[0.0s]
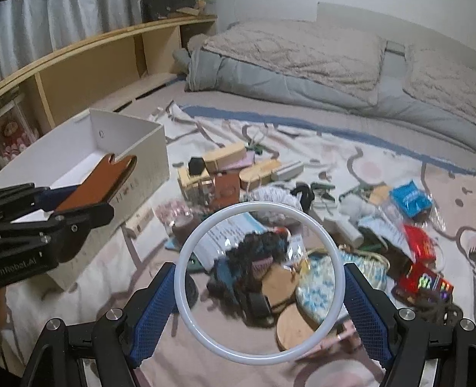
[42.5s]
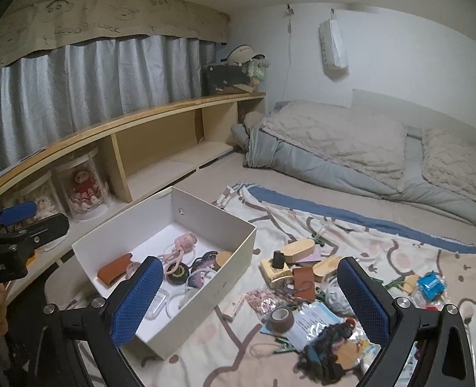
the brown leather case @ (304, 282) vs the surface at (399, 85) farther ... The surface at (399, 85).
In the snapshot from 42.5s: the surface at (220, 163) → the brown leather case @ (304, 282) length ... 69.7cm.
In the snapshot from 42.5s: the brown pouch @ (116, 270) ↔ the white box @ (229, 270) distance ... 26.2cm.
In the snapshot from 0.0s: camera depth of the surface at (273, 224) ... 32.0cm.
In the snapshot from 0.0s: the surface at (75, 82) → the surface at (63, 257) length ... 94.7cm.
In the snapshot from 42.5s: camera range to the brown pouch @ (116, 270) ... 37.9cm.
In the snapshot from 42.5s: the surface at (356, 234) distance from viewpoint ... 48.3cm.
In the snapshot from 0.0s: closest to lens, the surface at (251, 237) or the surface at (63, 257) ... The surface at (63, 257).
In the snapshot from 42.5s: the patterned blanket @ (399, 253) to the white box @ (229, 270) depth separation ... 5.4cm.
